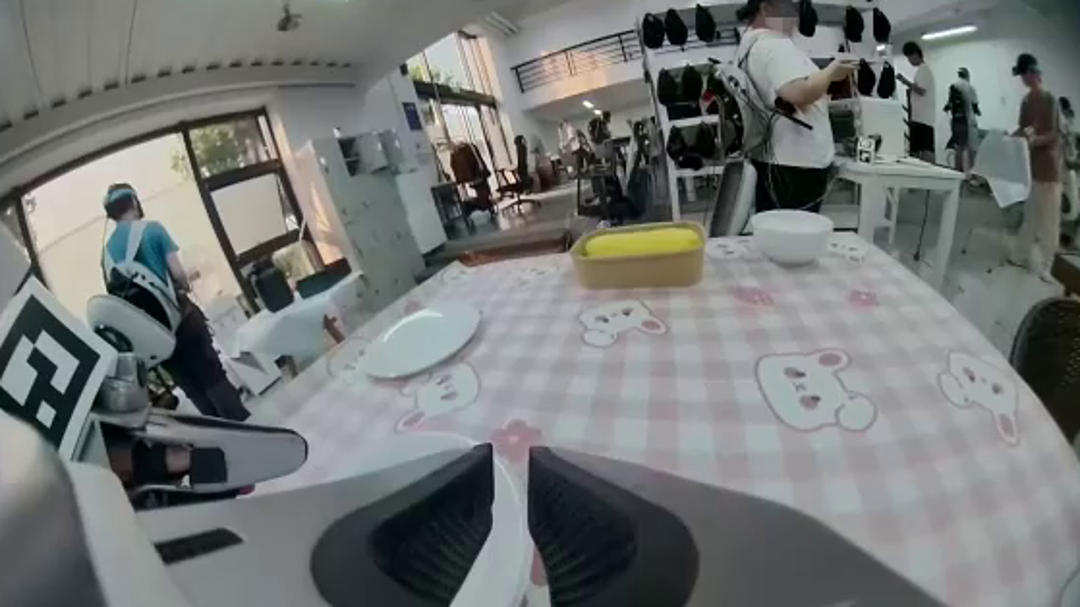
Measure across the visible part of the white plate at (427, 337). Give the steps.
Actual size: about 16.5 cm
Opposite edges: (364, 369), (478, 311)
Apparent size = sqrt((478 - 364)^2 + (369 - 311)^2) = 128 px
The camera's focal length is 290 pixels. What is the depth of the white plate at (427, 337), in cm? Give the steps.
Depth = focal length * actual size / apparent size = 290 * 16.5 / 128 = 37.4 cm
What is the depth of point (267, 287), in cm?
102.6
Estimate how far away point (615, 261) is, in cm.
32.6
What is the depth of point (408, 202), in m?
3.457
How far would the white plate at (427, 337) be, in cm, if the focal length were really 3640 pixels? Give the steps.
Depth = focal length * actual size / apparent size = 3640 * 16.5 / 128 = 469.2 cm
